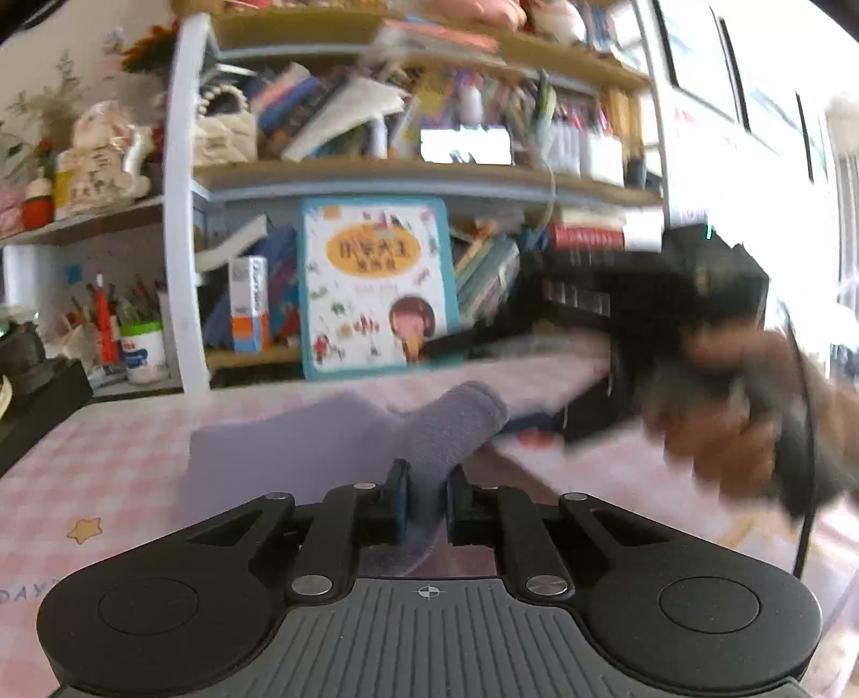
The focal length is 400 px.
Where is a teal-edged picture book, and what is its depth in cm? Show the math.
Position in the image: (376, 290)
Edge pixels: (299, 289), (454, 279)
Size in pixels = sqrt((454 - 299)^2 + (289 - 279)^2) = 155 px
Actual size: about 24.2 cm
Distance from the camera = focal length * actual size / size in pixels = 400 * 24.2 / 155 = 62.5 cm
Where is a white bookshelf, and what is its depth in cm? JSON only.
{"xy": [182, 241], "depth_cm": 46.5}
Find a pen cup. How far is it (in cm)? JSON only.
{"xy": [142, 349], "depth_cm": 52.6}
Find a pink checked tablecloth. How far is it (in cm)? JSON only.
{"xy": [107, 456], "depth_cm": 31.4}
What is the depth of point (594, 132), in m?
0.617
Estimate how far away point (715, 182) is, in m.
1.102
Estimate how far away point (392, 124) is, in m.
0.596
